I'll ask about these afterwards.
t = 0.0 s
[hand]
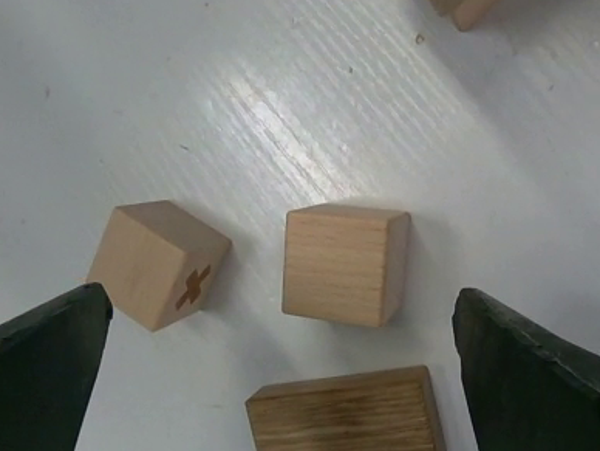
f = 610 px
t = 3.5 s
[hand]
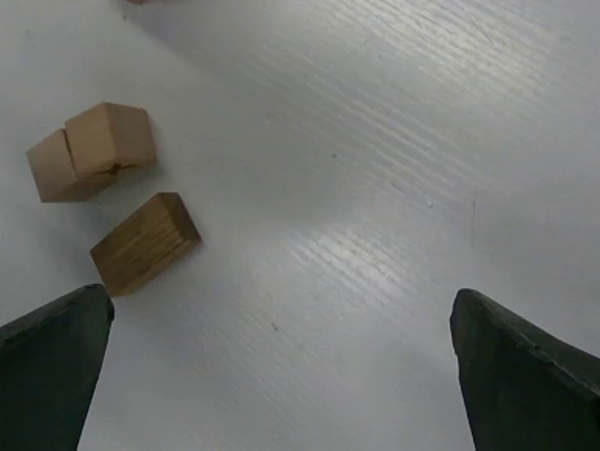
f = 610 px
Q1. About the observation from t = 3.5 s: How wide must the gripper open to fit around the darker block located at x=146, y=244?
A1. 34 millimeters.

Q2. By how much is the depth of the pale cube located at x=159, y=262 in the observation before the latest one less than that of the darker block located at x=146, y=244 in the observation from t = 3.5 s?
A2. 120 millimeters.

